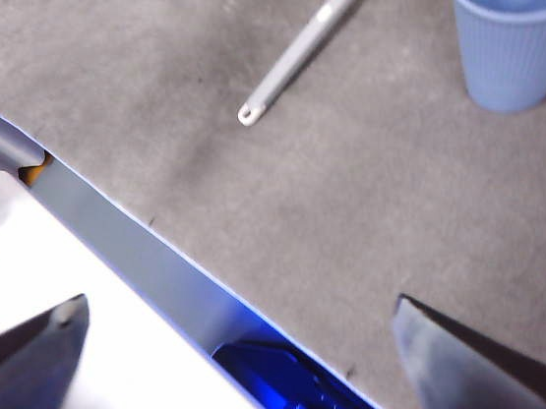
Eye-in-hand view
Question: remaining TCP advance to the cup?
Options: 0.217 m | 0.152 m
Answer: 0.152 m

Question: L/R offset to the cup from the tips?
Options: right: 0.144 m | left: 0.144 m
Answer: right: 0.144 m

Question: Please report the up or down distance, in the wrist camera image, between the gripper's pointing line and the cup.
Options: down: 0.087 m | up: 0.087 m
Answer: up: 0.087 m

